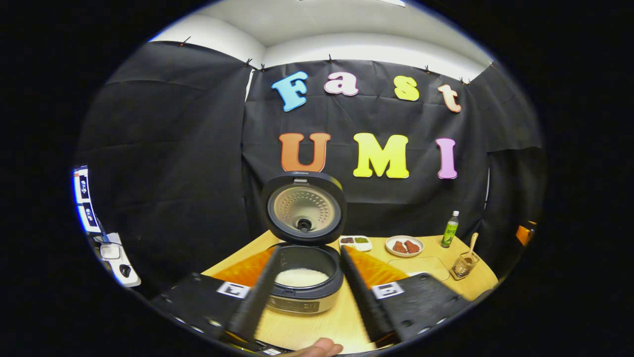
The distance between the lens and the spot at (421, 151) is 0.876 m.
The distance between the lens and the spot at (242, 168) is 1.055 m.
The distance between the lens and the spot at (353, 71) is 0.937 m.
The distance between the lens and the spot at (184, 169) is 0.667 m.
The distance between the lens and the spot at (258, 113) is 1.048 m.
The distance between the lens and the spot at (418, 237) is 0.751 m.
